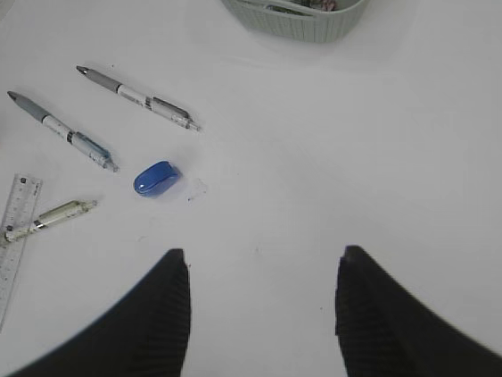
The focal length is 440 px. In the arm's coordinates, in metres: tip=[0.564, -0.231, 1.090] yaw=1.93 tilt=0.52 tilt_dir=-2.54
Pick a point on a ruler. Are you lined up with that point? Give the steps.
Ruler: pixel (3, 256)
Spot straight below the gripper: (296, 216)
Gap right in the image ≈ -0.298 m
Gap up in the image ≈ -0.039 m
Image right, in the arm's axes = (cos(yaw), sin(yaw)) = (cos(1.93), sin(1.93)) = (-0.352, 0.936)
Image up, in the arm's axes = (-sin(yaw), cos(yaw)) = (-0.936, -0.352)
Move = gap right * image right + gap up * image up = -0.298 * (-0.352, 0.936) + (-0.039) * (-0.936, -0.352) = (0.141, -0.265) m
New position = tip + move = (0.564, -0.231) + (0.141, -0.265) = (0.705, -0.496) m
Distance to move = sqrt(0.141^2 + (-0.265)^2) = 0.300 m
Lined up (within 0.02 m)? 0.300 >= 0.02, so no
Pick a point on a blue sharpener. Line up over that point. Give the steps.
Blue sharpener: pixel (157, 176)
Spot straight below the gripper: (296, 216)
Gap right in the image ≈ -0.130 m
Gap up in the image ≈ 0.039 m
Image right, in the arm's axes = (cos(yaw), sin(yaw)) = (cos(1.93), sin(1.93)) = (-0.352, 0.936)
Image up, in the arm's axes = (-sin(yaw), cos(yaw)) = (-0.936, -0.352)
Move = gap right * image right + gap up * image up = -0.130 * (-0.352, 0.936) + 0.039 * (-0.936, -0.352) = (0.009, -0.135) m
New position = tip + move = (0.564, -0.231) + (0.009, -0.135) = (0.573, -0.366) m
Distance to move = sqrt(0.009^2 + (-0.135)^2) = 0.135 m
Lined up to begin with (within 0.02 m)? 0.135 >= 0.02, so no
